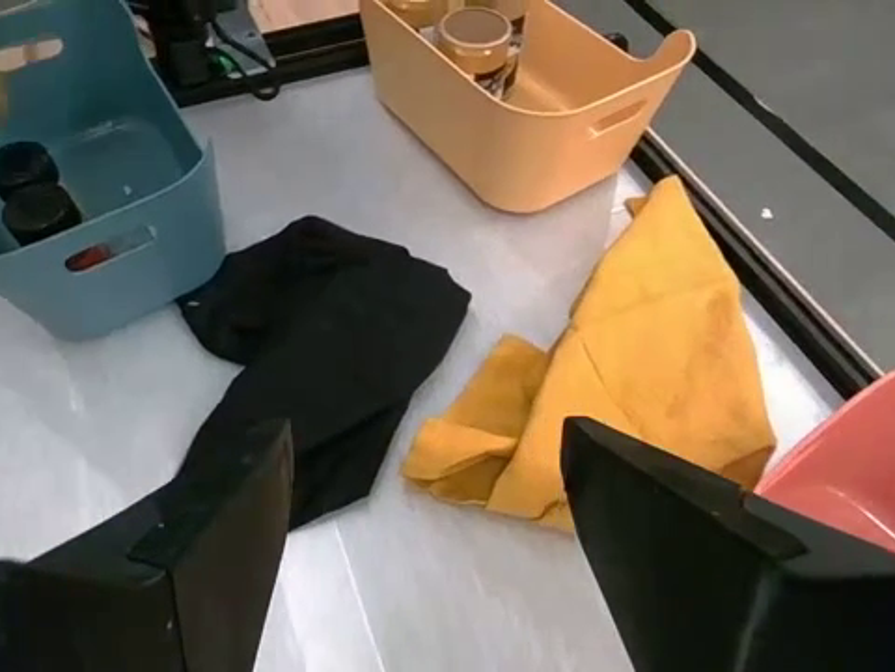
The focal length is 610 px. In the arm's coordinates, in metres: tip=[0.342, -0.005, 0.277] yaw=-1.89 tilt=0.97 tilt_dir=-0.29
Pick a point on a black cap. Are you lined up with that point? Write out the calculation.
Black cap: pixel (19, 167)
Where the gripper would land, going straight down: (415, 657)
Offset right in the image ≈ -0.264 m
Offset up in the image ≈ 0.281 m
Image right, in the arm's axes = (cos(yaw), sin(yaw)) = (cos(-1.89), sin(-1.89)) = (-0.314, -0.949)
Image up, in the arm's axes = (-sin(yaw), cos(yaw)) = (0.949, -0.314)
Move = offset right × image right + offset up × image up = -0.264 × (-0.314, -0.949) + 0.281 × (0.949, -0.314) = (0.350, 0.162) m
New position = tip + move = (0.342, -0.005) + (0.350, 0.162) = (0.692, 0.157) m
Length of the move = √(0.350² + 0.162²) = 0.386 m
Lined up (within 0.02 m)? 0.386 ≥ 0.02, so no
